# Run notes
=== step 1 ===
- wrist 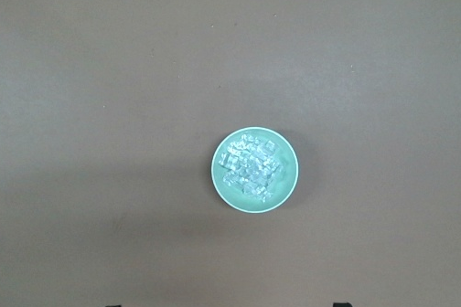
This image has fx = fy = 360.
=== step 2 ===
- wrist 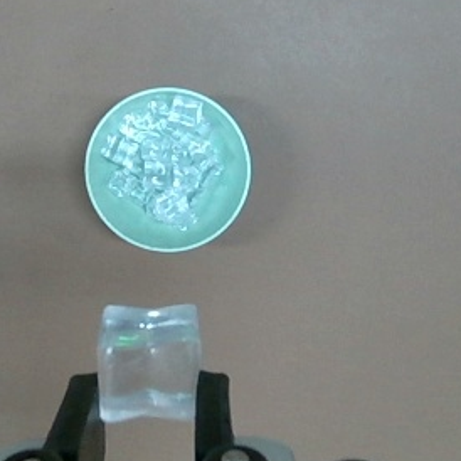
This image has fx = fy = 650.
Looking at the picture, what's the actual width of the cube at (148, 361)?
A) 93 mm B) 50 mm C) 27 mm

C

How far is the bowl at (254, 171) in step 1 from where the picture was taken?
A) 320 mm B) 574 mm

B

